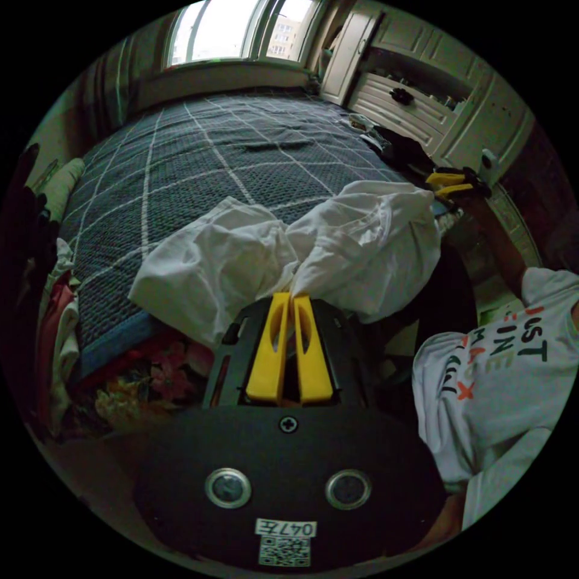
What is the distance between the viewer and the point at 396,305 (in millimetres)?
451

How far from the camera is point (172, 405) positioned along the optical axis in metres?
0.198

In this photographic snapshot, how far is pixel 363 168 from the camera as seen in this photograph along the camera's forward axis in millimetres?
615

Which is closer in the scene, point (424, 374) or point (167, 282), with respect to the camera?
point (167, 282)

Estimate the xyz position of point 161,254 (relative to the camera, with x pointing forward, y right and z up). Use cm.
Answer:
(20.6, -18.7, 5.3)

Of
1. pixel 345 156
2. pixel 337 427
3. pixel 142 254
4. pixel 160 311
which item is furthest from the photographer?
pixel 345 156

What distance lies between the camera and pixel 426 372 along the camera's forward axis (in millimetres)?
365

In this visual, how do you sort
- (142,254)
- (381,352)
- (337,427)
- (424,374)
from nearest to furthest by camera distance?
(337,427)
(142,254)
(424,374)
(381,352)

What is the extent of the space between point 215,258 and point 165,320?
0.109m

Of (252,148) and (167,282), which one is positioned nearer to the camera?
(167,282)

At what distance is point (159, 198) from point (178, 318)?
0.345 meters

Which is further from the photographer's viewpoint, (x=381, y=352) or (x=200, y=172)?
(x=381, y=352)

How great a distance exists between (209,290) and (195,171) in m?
0.413

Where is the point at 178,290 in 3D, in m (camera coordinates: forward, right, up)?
(0.186, -0.138, 0.000)

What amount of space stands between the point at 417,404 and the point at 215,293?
1.723 feet

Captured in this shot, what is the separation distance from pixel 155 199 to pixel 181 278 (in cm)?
31.2

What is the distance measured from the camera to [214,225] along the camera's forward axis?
0.768 ft

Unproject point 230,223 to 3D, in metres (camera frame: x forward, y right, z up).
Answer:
(0.249, -0.093, 0.104)

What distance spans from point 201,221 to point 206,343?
0.231m

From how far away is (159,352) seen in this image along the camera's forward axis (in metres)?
0.198

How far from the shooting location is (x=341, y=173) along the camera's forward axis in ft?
1.722

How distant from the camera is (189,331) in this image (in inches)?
7.52

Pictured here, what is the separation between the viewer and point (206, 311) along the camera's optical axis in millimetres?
203
